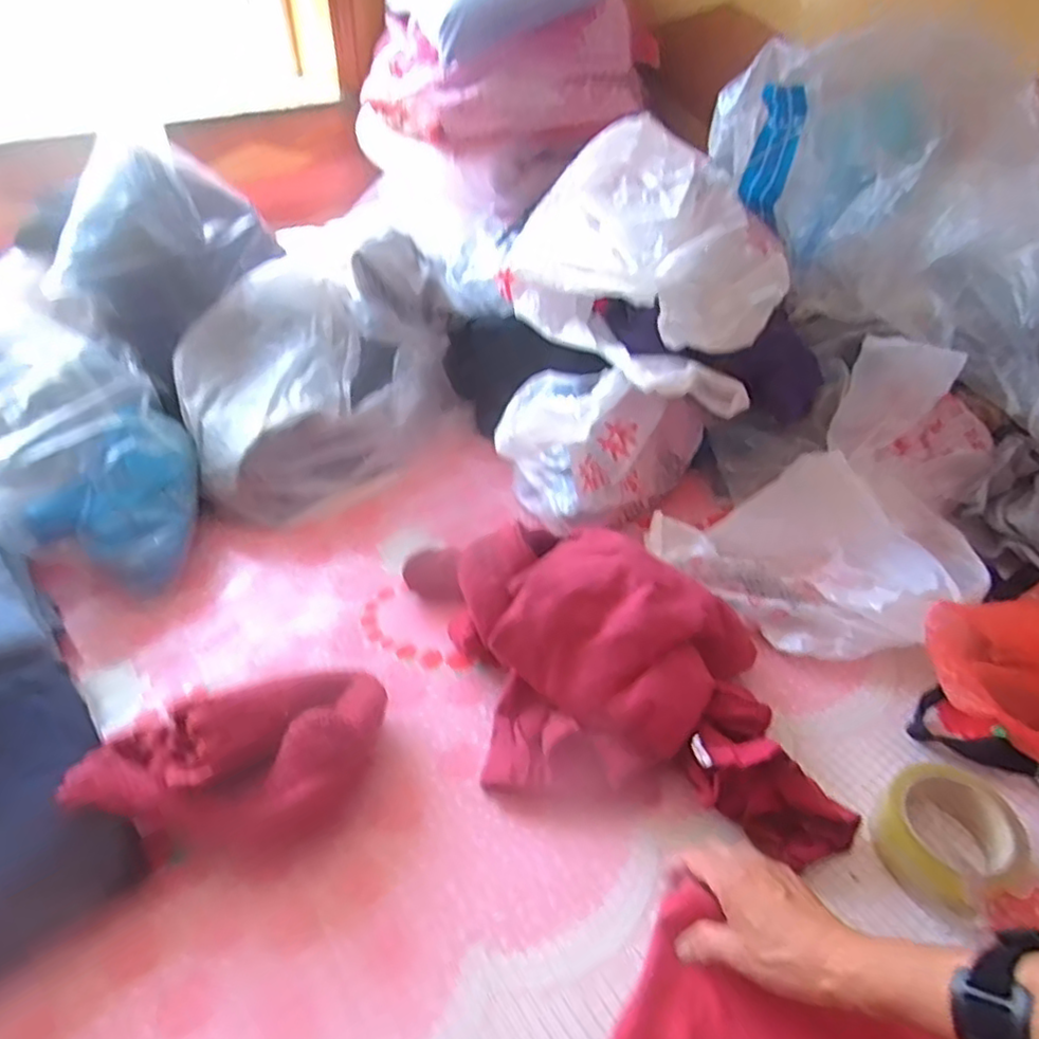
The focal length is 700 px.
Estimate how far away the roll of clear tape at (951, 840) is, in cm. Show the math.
Edge pixels: (900, 771), (991, 898)
True span ≈ 12.4 cm
Apparent span = √((991 - 900)² + (898 - 771)²) = 156 px
Distance from the camera = focal length × true span / apparent span = 700 × 12.4 / 156 = 55.6 cm
